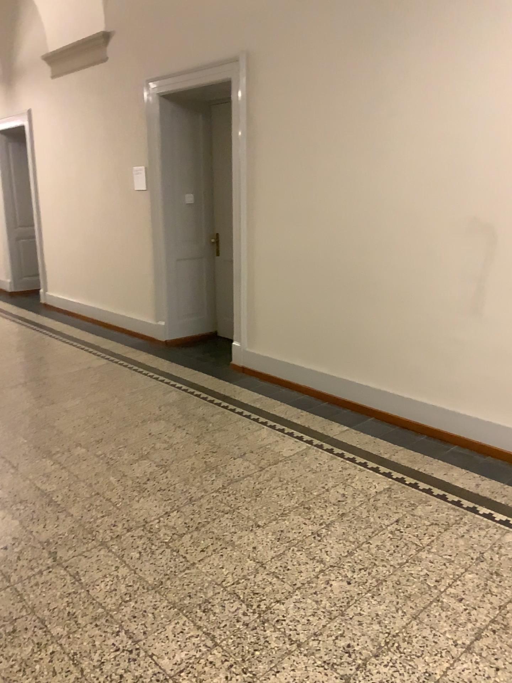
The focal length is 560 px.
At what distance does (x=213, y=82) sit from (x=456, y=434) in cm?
339

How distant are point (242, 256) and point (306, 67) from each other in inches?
58.6

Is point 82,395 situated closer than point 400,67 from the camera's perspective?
No

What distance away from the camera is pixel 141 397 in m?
4.27

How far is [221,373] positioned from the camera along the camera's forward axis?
4773 millimetres

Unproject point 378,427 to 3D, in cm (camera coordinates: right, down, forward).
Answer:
(82, 61, 372)

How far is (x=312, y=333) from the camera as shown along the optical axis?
4277 millimetres

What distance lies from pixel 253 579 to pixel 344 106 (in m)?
2.95

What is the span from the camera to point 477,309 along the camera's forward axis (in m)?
3.30

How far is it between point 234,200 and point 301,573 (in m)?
3.12

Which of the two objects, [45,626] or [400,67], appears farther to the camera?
[400,67]

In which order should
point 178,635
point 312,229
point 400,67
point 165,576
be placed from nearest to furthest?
point 178,635 < point 165,576 < point 400,67 < point 312,229

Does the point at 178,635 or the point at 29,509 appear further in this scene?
the point at 29,509

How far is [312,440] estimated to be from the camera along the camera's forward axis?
3.56 meters

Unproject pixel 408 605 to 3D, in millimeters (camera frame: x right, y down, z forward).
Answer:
(577, 1024, 2129)

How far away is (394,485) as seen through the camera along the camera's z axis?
2996mm

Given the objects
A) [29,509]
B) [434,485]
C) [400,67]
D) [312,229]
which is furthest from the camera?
[312,229]

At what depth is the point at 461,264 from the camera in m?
3.32

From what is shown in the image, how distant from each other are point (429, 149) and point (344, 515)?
2147mm

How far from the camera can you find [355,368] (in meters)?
4.04

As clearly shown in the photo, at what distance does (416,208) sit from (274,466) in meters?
1.78

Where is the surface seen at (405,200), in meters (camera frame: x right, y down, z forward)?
(0.94, -0.83, 3.52)

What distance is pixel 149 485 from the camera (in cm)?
301
